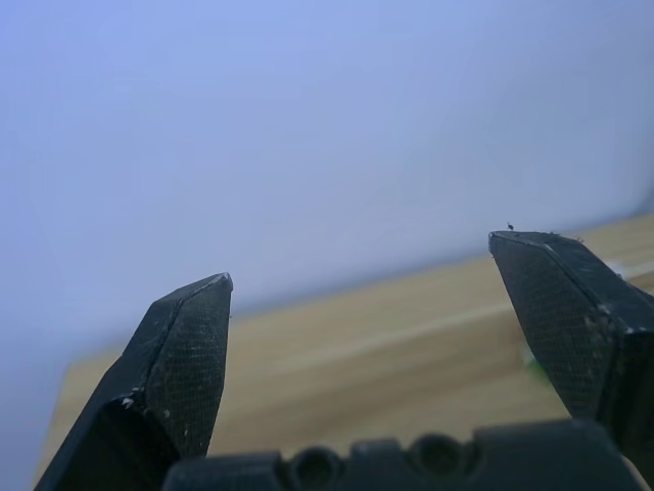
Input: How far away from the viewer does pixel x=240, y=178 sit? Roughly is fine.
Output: 30 centimeters.
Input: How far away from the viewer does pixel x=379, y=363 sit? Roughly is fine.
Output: 30 centimeters.
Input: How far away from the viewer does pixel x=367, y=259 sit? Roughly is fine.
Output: 37 centimeters.
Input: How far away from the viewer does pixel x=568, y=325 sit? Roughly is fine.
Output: 7 centimeters.
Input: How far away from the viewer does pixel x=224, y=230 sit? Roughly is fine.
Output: 33 centimeters.
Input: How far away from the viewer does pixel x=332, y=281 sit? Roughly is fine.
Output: 38 centimeters.
